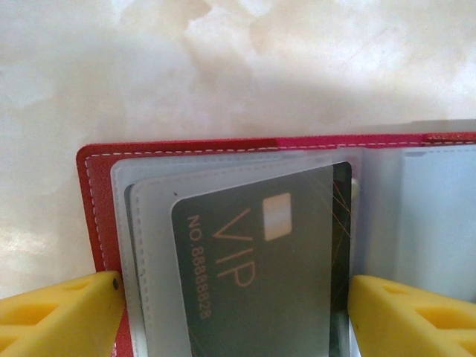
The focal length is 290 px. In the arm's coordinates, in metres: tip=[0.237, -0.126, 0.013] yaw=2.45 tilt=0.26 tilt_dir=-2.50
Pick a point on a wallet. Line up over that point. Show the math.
Wallet: pixel (236, 239)
Going straight down, the gripper lands at: (235, 287)
Gap right in the image ≈ 0.000 m
Gap up in the image ≈ 0.022 m
Image right, in the arm's axes = (cos(yaw), sin(yaw)) = (cos(2.45), sin(2.45)) = (-0.770, 0.638)
Image up, in the arm's axes = (-sin(yaw), cos(yaw)) = (-0.638, -0.770)
Move = gap right × image right + gap up × image up = 0.000 × (-0.770, 0.638) + 0.022 × (-0.638, -0.770) = (-0.014, -0.017) m
Target = tip + move = (0.237, -0.126) + (-0.014, -0.017) = (0.223, -0.143) m
Distance to move = √((-0.014)² + (-0.017)²) = 0.022 m
Lined up to begin with (within 0.02 m)? 0.022 ≥ 0.02, so no
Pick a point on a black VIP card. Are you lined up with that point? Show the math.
Black VIP card: pixel (260, 253)
Going straight down, the gripper lands at: (235, 287)
Gap right in the image ≈ 0.007 m
Gap up in the image ≈ 0.017 m
Image right, in the arm's axes = (cos(yaw), sin(yaw)) = (cos(2.45), sin(2.45)) = (-0.770, 0.638)
Image up, in the arm's axes = (-sin(yaw), cos(yaw)) = (-0.638, -0.770)
Move = gap right × image right + gap up × image up = 0.007 × (-0.770, 0.638) + 0.017 × (-0.638, -0.770) = (-0.016, -0.009) m
Target = tip + move = (0.237, -0.126) + (-0.016, -0.009) = (0.221, -0.135) m
Distance to move = √((-0.016)² + (-0.009)²) = 0.018 m
Lined up (within 0.02 m)? 0.018 < 0.02, so yes
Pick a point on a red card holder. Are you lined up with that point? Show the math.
Red card holder: pixel (97, 159)
Going straight down, the gripper lands at: (235, 287)
Gap right in the image ≈ -0.041 m
Gap up in the image ≈ 0.041 m
Image right, in the arm's axes = (cos(yaw), sin(yaw)) = (cos(2.45), sin(2.45)) = (-0.770, 0.638)
Image up, in the arm's axes = (-sin(yaw), cos(yaw)) = (-0.638, -0.770)
Move = gap right × image right + gap up × image up = -0.041 × (-0.770, 0.638) + 0.041 × (-0.638, -0.770) = (0.005, -0.058) m
Target = tip + move = (0.237, -0.126) + (0.005, -0.058) = (0.242, -0.184) m
Distance to move = √(0.005² + (-0.058)²) = 0.058 m
Lined up (within 0.02 m)? 0.058 ≥ 0.02, so no
